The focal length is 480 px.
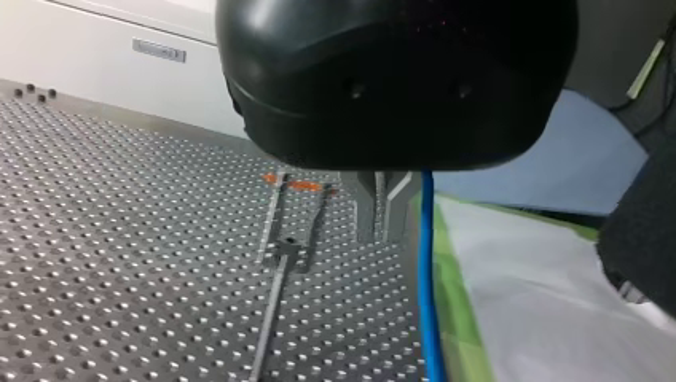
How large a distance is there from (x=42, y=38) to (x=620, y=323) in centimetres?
123.6

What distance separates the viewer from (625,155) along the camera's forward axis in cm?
96.5

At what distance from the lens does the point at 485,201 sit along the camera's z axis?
79.8 cm

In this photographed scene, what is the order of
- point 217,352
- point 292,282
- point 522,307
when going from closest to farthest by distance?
point 217,352
point 292,282
point 522,307

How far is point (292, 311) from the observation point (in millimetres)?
421

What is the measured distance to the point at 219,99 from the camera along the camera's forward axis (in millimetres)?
1187

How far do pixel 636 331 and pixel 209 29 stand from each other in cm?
101.9

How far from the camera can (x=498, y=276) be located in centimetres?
58.3

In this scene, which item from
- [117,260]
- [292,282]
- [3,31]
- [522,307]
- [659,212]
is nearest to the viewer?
[117,260]

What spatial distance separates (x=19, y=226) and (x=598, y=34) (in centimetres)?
121.3

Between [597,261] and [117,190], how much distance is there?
2.188 feet

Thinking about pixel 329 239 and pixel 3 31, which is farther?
pixel 3 31

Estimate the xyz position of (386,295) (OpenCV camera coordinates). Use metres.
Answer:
(0.043, 0.088, 0.477)

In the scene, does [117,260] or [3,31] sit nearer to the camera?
[117,260]

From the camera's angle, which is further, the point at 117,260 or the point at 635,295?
the point at 635,295

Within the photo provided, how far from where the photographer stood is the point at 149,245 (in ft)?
1.462

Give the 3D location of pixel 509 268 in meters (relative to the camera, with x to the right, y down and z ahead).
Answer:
(0.209, 0.079, 0.613)

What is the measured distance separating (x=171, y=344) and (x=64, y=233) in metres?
0.163

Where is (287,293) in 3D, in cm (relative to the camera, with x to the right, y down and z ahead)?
(-5.0, 7.9, 43.8)

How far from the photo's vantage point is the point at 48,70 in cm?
111.6

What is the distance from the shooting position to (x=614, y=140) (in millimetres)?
1009

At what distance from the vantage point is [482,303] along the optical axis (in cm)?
51.6

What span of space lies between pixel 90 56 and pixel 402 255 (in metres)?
0.938
